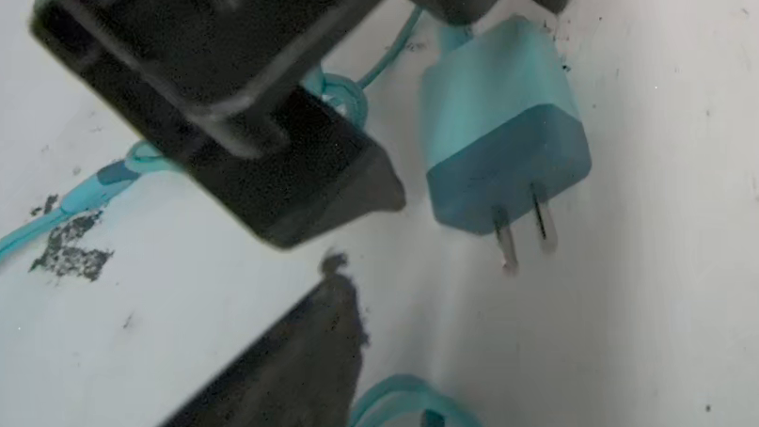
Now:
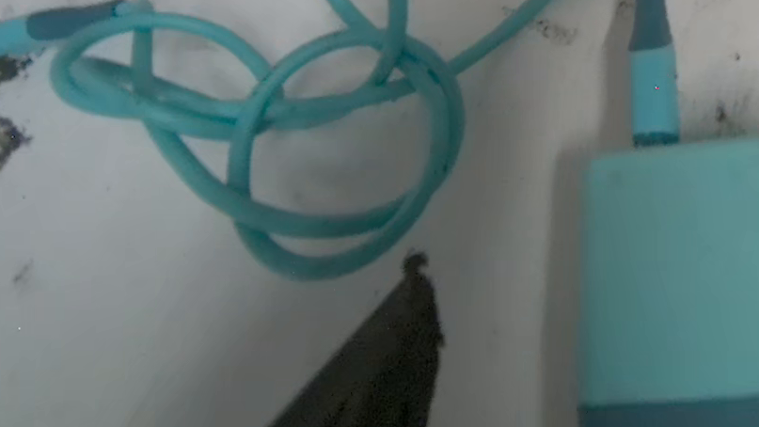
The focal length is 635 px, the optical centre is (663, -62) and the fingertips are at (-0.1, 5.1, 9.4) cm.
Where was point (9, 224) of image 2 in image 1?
[112, 301]
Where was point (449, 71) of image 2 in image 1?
[357, 80]
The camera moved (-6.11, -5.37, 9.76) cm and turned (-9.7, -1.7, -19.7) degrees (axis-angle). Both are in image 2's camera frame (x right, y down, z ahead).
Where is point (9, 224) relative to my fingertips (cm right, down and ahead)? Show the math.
Same point in image 1: (112, 301)
Lens distortion: small
Without the rotation = (112, 301) rotated by (9.7, 1.7, 19.7) degrees = (106, -17)
Disparity in y = -17 - 224 = -241 px
Pixels from centre = -17 - (-62) = 45 px
Depth = (focal length × move down - pixels from centre × move ahead) / disparity = (635 × (-5.37) - 45 × 9.76) / (-241) = (-3409.95 - 439.2) / (-241) = -3849.15 / (-241) = 16.0 cm
Right of the camera ≈ -16.5 cm
Down from the camera ≈ 6.8 cm
From the fingertips = (right, down, depth) - fingertips = (-16.5, 6.8, 16.0) - (-0.1, 5.1, 9.4) = (-16.4, 1.7, 6.6) cm
Between the fingers? no
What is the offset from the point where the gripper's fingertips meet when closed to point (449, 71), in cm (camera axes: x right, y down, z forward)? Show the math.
Same point in image 1: (357, 80)
Lens distortion: small
Without the rotation = (357, 80) rotated by (9.7, 1.7, 19.7) degrees = (371, -134)
Disparity in y = -134 - 71 = -205 px
Pixels from centre = -134 - (-62) = -72 px
Depth = (focal length × move down - pixels from centre × move ahead) / disparity = (635 × (-5.37) - (-72) × 9.76) / (-205) = (-3409.95 - (-702.72)) / (-205) = -2707.23 / (-205) = 13.2 cm
Right of the camera ≈ -4.5 cm
Down from the camera ≈ 2.6 cm
From the fingertips = (right, down, depth) - fingertips = (-4.5, 2.6, 13.2) - (-0.1, 5.1, 9.4) = (-4.4, -2.5, 3.8) cm
Between the fingers? no
